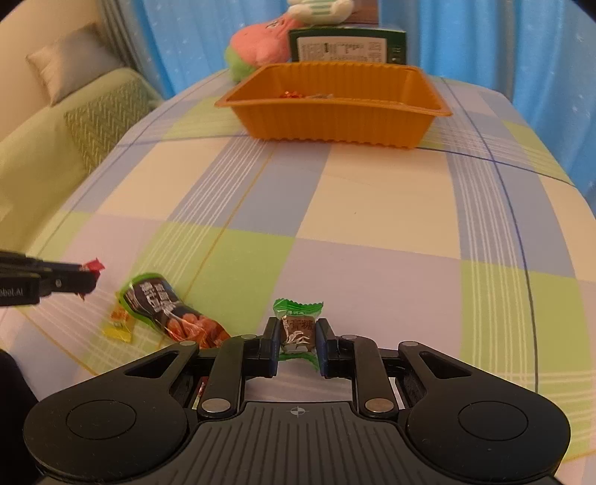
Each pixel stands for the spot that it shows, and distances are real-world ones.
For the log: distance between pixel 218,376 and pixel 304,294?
About 144 mm.
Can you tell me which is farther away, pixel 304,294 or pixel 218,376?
Pixel 304,294.
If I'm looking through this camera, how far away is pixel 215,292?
About 221 mm.
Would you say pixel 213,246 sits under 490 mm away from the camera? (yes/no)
Yes.
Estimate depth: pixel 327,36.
About 361 mm.
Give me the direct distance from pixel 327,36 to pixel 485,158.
About 323 mm.
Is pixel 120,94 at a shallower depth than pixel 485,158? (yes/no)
No.
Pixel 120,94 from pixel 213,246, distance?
About 1210 mm.
